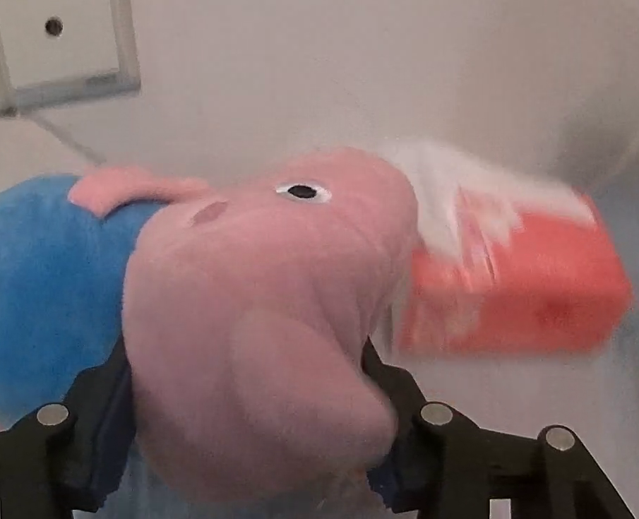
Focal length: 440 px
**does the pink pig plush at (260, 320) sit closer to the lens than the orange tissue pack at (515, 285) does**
yes

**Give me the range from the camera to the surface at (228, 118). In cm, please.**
23.5 cm

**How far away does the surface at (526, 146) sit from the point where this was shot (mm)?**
282 mm

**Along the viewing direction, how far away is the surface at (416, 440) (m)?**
0.079 m

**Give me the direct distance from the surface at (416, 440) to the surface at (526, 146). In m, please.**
0.266 m

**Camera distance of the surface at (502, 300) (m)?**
0.172 m

